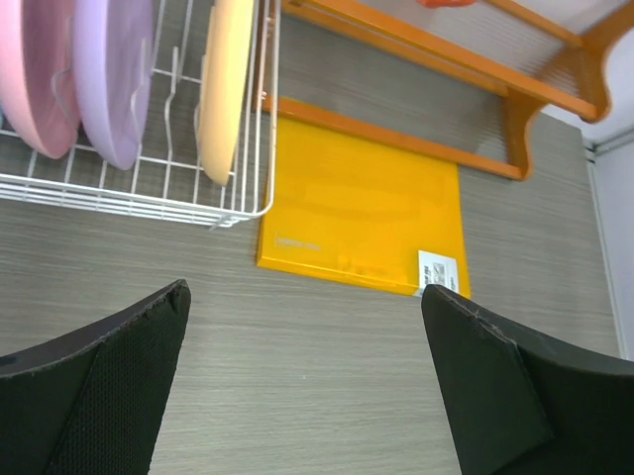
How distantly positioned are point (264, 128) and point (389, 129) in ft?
0.658

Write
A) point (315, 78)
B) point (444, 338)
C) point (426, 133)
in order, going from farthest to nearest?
point (426, 133), point (315, 78), point (444, 338)

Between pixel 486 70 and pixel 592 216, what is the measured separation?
488mm

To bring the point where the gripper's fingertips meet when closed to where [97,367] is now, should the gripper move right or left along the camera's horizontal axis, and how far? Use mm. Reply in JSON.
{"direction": "left", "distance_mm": 44}

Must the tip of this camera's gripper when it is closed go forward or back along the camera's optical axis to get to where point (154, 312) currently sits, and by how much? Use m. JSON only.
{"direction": "back", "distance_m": 0.037}

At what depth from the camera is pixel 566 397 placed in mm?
66

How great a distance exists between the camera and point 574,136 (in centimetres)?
82.2

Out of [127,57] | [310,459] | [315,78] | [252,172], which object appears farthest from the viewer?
[315,78]

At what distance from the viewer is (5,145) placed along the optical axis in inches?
14.47

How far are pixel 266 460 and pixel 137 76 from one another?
414 mm

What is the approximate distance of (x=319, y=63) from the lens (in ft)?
1.854

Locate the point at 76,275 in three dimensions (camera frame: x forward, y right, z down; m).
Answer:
(0.370, -0.231, 0.034)

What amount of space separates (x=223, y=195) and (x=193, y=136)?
80 mm

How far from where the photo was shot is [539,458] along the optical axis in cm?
7.7

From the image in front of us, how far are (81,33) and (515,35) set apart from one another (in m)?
0.585

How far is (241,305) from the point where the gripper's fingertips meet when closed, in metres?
0.299

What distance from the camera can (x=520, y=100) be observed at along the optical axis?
68.5 cm

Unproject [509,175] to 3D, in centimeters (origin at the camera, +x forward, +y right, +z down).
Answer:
(65.7, 32.6, -10.9)

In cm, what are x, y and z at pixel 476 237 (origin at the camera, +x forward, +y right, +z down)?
(61.6, 25.3, -0.4)

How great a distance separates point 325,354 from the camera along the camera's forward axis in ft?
1.506

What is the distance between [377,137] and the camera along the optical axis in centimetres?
54.9

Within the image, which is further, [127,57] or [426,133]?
[426,133]

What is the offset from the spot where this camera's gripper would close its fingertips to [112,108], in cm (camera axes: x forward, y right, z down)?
(14.2, -15.2, -11.8)

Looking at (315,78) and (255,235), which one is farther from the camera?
(315,78)

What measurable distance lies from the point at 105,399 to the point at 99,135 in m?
0.255

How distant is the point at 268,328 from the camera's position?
0.438m
